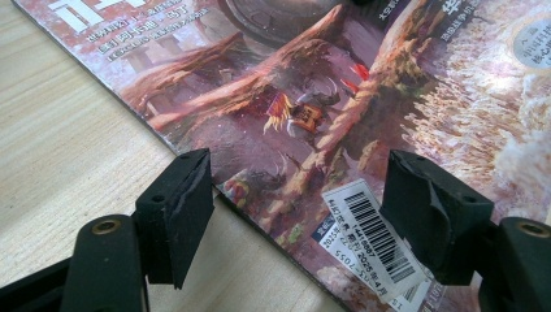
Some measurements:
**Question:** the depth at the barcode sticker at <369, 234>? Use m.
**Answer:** approx. 0.107 m

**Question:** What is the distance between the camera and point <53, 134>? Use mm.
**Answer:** approx. 117 mm

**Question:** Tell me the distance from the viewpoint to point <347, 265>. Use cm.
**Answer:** approx. 10.0 cm

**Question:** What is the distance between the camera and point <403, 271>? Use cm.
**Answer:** approx. 10.1 cm

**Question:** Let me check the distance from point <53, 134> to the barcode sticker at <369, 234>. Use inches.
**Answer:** approx. 5.3 in

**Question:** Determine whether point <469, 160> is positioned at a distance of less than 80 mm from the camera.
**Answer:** no

